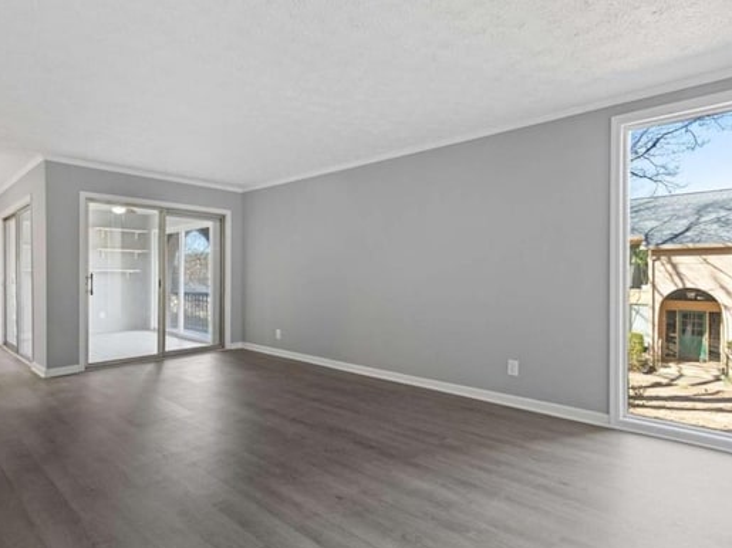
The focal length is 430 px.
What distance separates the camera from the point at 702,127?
3174 millimetres

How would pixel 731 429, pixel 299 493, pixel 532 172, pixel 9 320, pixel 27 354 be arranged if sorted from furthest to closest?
pixel 9 320, pixel 27 354, pixel 532 172, pixel 731 429, pixel 299 493

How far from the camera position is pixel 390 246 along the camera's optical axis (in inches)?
196

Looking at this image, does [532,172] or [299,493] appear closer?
[299,493]

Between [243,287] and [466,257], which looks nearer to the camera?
[466,257]

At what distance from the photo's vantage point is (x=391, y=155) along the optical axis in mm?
4949

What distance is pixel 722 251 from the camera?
3119 mm

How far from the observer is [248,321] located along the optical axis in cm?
695

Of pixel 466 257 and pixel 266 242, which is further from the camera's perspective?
pixel 266 242

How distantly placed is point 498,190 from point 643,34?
68.2 inches

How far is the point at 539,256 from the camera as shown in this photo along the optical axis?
12.5ft

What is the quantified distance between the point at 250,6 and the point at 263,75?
31.9 inches

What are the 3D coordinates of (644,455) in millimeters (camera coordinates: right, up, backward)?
(1860, -1208, -2904)

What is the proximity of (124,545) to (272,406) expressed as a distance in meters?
2.02

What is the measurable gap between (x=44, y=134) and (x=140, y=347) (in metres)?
2.96

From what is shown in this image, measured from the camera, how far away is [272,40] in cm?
256

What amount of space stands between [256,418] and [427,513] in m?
1.88

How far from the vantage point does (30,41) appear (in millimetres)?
2555

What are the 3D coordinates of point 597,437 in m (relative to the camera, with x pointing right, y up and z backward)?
(1.70, -1.20, -3.19)

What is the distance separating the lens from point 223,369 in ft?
17.8

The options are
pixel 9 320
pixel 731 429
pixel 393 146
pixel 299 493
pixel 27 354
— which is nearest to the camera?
pixel 299 493

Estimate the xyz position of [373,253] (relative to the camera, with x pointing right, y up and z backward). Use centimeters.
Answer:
(9, 25, -517)

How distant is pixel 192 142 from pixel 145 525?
3.68 metres
